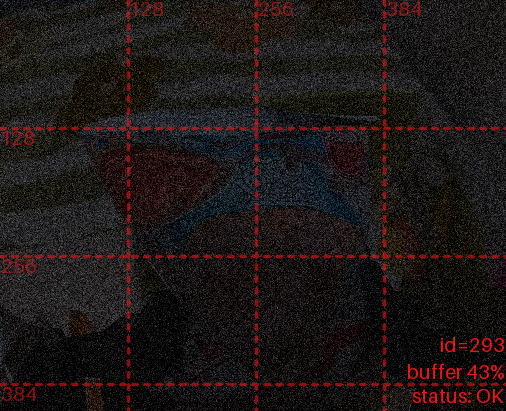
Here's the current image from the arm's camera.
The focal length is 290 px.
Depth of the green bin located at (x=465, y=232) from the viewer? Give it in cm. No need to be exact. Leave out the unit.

20

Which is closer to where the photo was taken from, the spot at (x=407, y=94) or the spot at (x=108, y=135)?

spot at (x=108, y=135)

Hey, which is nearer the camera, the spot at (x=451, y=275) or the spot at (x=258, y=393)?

spot at (x=258, y=393)

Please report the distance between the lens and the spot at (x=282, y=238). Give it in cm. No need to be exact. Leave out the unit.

8

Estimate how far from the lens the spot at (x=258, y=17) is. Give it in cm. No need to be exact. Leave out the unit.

67

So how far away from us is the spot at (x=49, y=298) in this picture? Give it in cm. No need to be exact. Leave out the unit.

24

